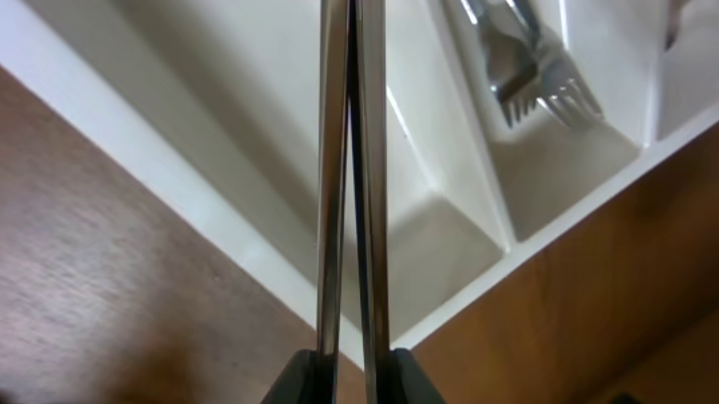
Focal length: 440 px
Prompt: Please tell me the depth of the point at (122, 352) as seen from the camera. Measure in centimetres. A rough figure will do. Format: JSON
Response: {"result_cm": 23}

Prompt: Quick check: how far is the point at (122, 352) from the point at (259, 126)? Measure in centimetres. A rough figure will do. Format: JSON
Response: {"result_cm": 15}

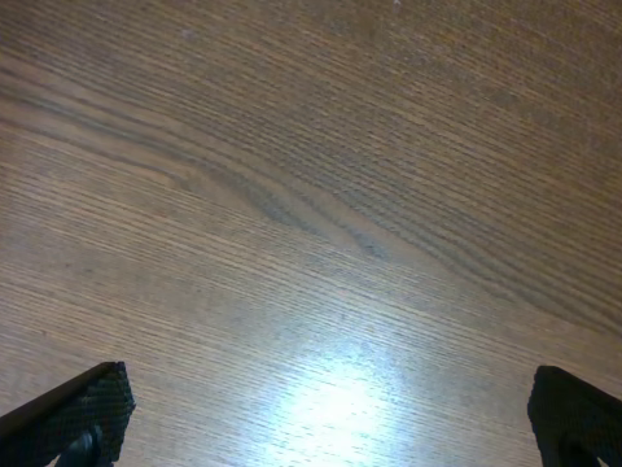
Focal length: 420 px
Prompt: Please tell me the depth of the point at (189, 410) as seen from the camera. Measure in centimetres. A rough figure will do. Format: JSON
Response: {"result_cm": 23}

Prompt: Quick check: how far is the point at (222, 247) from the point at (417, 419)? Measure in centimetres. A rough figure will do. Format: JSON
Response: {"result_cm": 15}

